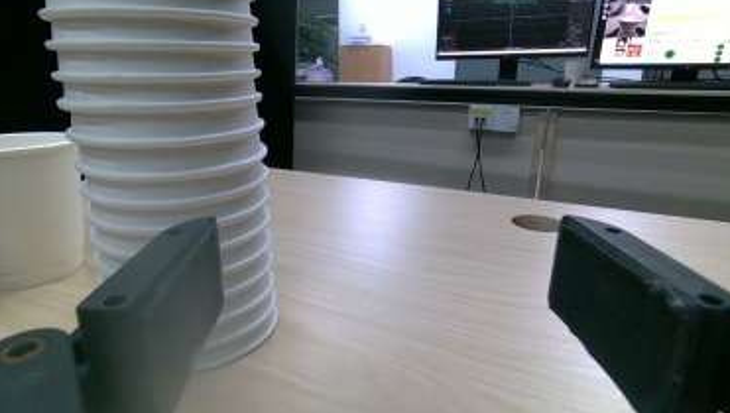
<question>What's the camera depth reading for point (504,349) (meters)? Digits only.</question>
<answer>0.222</answer>
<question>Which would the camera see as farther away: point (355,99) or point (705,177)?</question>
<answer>point (355,99)</answer>
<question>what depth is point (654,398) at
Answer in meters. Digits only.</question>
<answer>0.071</answer>
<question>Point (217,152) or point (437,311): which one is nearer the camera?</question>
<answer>point (217,152)</answer>
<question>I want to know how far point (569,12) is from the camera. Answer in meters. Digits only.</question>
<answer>1.665</answer>
